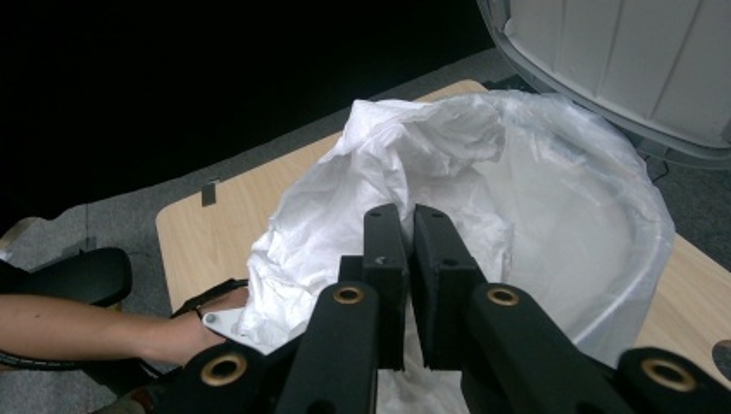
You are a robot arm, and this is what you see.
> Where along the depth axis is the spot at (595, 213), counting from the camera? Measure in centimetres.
Roughly 25.0 cm
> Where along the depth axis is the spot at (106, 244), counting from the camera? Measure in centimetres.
Roughly 139.6 cm
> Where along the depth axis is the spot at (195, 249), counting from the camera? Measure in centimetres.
Roughly 52.6 cm
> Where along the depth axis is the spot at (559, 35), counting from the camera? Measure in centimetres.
Roughly 22.5 cm
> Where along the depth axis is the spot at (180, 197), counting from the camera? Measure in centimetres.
Roughly 146.1 cm
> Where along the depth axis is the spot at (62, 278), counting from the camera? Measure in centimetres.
Roughly 46.9 cm
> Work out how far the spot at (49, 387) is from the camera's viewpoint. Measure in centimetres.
Roughly 113.8 cm
